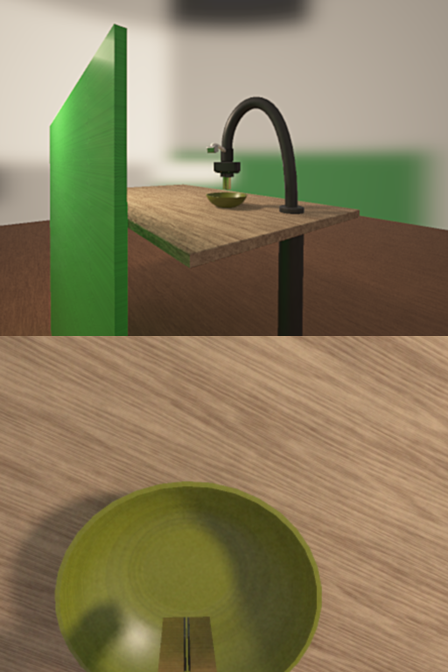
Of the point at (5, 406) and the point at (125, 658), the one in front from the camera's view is the point at (5, 406).
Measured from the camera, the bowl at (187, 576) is 23.8 cm away.
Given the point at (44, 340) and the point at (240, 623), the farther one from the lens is the point at (240, 623).
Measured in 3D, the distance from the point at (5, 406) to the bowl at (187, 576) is 18.2 cm.
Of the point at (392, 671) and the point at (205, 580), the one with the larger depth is the point at (392, 671).
